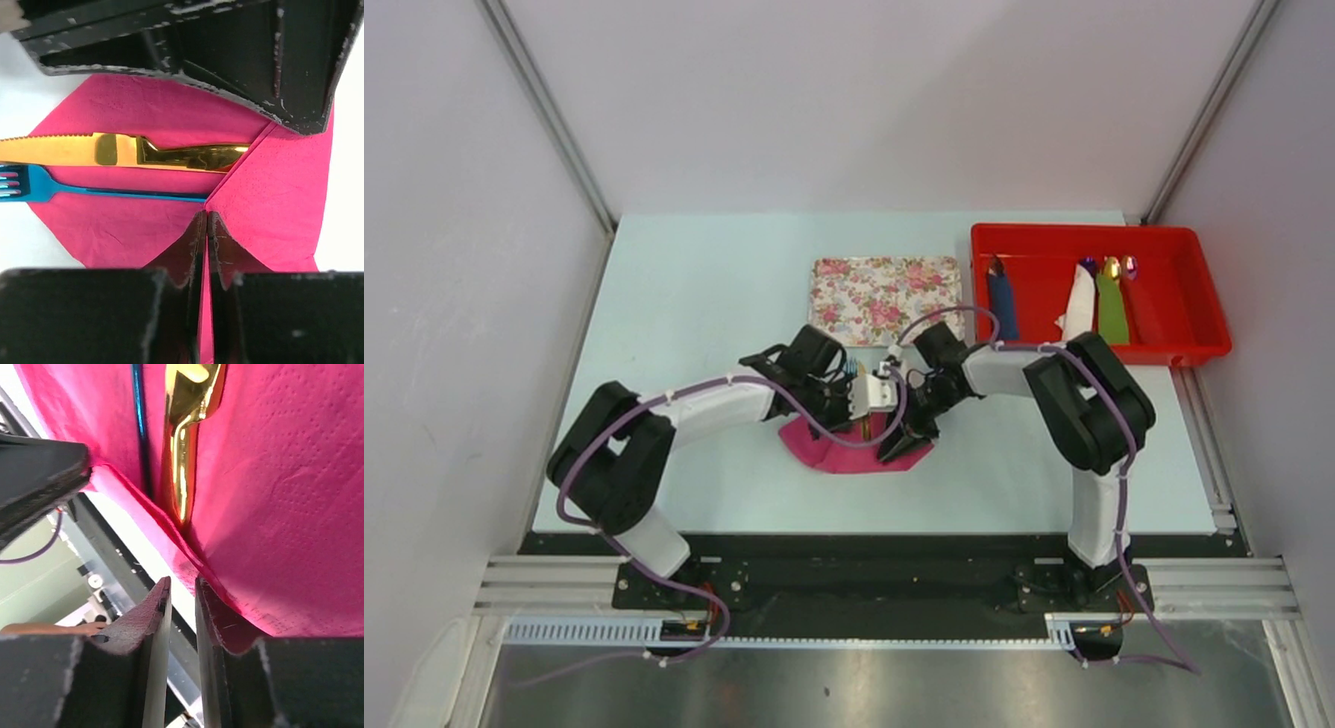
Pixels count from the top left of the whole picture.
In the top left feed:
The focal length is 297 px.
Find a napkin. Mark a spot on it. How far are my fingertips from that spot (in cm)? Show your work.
Where the fingertips would meet: pixel (205, 219), depth ~ 14.9 cm
Napkin: pixel (283, 190), depth ~ 17.0 cm
Forward = object depth - fingertip depth = 17.0 - 14.9 = 2.1 cm
Right of the fingertips ~ 4.4 cm
Down from the fingertips ~ -1.4 cm
Total distance = sqrt(forward**2 + right**2 + down**2) = sqrt(2.1**2 + 4.4**2 + (-1.4)**2) = 5.1 cm
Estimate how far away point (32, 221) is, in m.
0.186
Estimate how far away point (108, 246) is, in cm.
18.5
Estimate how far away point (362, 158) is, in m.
0.169
